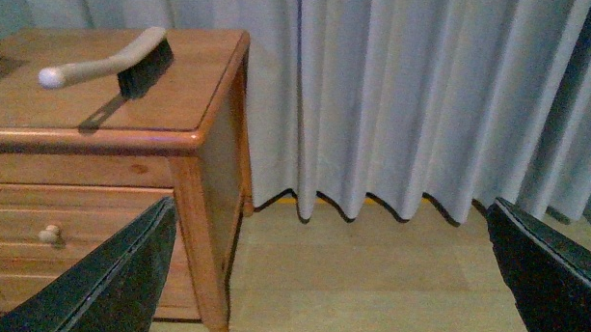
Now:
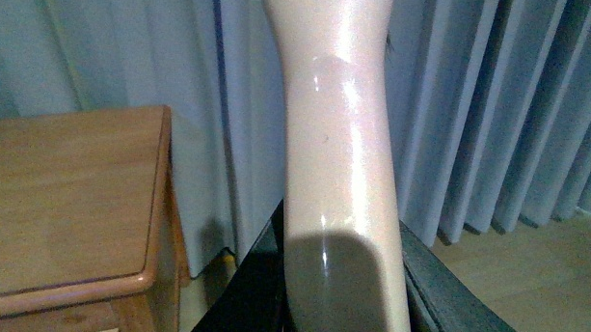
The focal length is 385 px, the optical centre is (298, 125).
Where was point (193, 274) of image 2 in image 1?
[255, 204]
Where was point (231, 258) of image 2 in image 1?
[293, 199]
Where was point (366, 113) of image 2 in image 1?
moved
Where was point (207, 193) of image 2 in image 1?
[276, 124]
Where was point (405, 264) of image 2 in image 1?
on the gripper
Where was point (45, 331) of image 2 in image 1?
[116, 174]
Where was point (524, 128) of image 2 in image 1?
out of view
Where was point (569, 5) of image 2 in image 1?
out of view
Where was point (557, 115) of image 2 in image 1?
out of view
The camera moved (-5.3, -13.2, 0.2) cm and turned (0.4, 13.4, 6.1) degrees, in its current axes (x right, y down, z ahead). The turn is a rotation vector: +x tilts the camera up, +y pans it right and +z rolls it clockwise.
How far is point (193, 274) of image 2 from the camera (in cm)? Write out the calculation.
Match in image 1: (255, 204)
Lens distortion: small
Without the rotation = (255, 204) rotated by (-0.4, -13.4, -6.1) degrees = (169, 220)
Disparity in y = 220 - 274 = -54 px
Pixels from centre = 220 - 125 = 95 px
Depth = (focal length * move down - pixels from centre * move ahead) / disparity = (385 * (-13.2) - 95 * 0.2) / (-54) = (-5082 - 19) / (-54) = -5101 / (-54) = 94.5 cm
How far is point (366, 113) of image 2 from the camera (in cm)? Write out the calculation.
Match in image 1: it moved, so can't triangulate
Depth: about 7.9 cm
